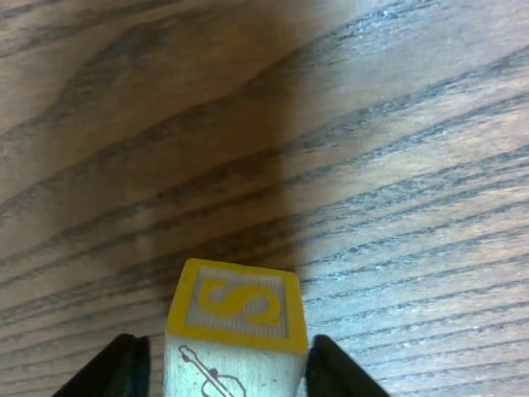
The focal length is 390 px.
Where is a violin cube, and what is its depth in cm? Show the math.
Position in the image: (236, 336)
Edges: (166, 345), (306, 352)
Size in pixels = sqrt((306 - 166)^2 + (352 - 345)^2) = 140 px
Real size ≈ 2.9 cm
Depth = focal length * real size / size in pixels = 390 * 2.9 / 140 = 8.1 cm
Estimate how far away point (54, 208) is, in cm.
10.7
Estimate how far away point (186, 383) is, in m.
0.09
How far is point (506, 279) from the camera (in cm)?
10.1
